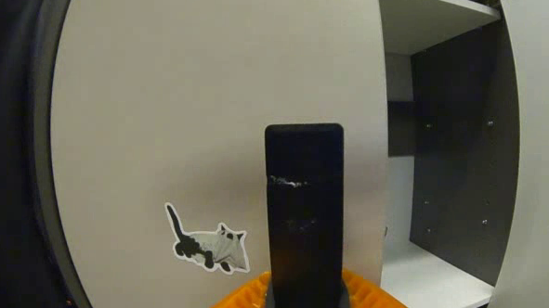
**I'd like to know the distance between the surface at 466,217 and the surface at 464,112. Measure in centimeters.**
18.8 centimeters.

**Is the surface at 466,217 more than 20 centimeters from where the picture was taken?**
Yes.

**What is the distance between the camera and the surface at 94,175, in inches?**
7.4 inches.

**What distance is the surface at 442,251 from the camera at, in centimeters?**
44.7 centimeters.

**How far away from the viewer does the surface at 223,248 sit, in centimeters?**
16.8 centimeters.

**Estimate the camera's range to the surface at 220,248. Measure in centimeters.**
16.8 centimeters.

